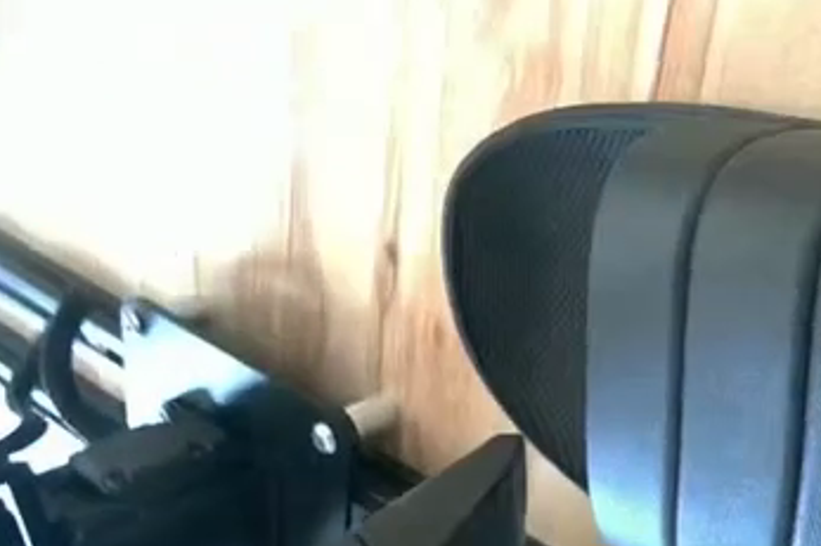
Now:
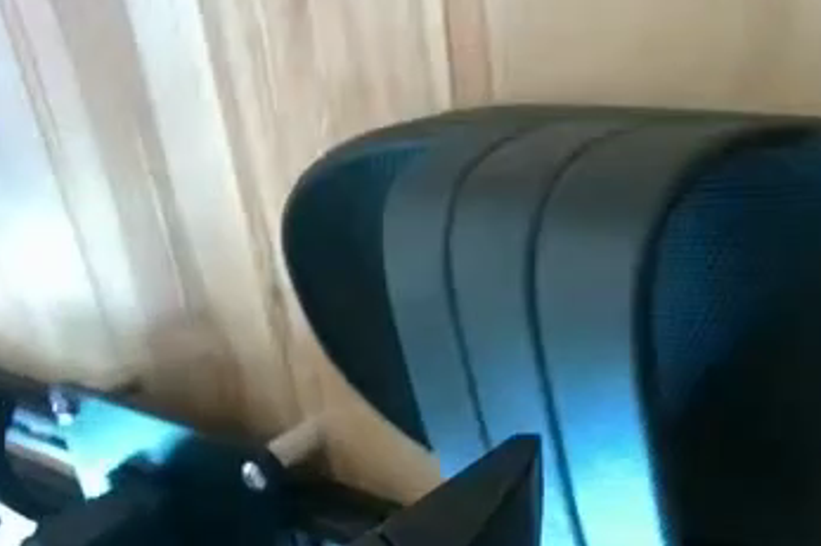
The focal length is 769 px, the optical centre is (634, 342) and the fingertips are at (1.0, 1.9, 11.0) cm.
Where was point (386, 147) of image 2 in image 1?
[594, 124]
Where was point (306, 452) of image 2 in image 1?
[382, 425]
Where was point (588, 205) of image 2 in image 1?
out of view
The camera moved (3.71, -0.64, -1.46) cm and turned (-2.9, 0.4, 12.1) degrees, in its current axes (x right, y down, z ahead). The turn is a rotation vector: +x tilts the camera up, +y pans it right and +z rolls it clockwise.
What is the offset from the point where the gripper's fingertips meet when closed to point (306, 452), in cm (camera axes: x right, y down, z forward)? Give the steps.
Same point in image 1: (382, 425)
Lens distortion: small
Without the rotation = (382, 425) rotated by (2.9, -0.4, -12.1) degrees = (396, 437)
Shift in x = 396 - 306 = 90 px
Pixels from centre = 396 - 634 = -238 px
Depth = (focal length * move right - pixels from centre * move ahead) / shift = (769 * 3.71 - (-238) * (-1.46)) / 90 = (2852.99 - 347.48) / 90 = 2505.51 / 90 = 27.8 cm
Right of the camera = (x - centre x) * depth / focal length = (306 - 634) * 27.8 / 769 = -11.9 cm
Down from the camera = (y - centre y) * depth / focal length = (452 - 342) * 27.8 / 769 = 4.0 cm
From the fingertips = (right, down, depth) - fingertips = (-11.9, 4.0, 27.8) - (1.0, 1.9, 11.0) = (-12.9, 2.1, 16.8) cm
Would the fingertips close on that exact spot? no
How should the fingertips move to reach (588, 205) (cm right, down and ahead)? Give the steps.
Same point in image 1: out of view, so can't triangulate
Estimated depth ≈ 11.5 cm
Right of the camera = (x - centre x) * depth / focal length = (588 - 634) * 11.5 / 769 = -0.7 cm
Down from the camera = (y - centre y) * depth / focal length = (205 - 342) * 11.5 / 769 = -2.0 cm
From the fingertips = (right, down, depth) - fingertips = (-0.7, -2.0, 11.5) - (1.0, 1.9, 11.0) = (-1.7, -3.9, 0.5) cm
Would the fingertips close on that exact spot? no
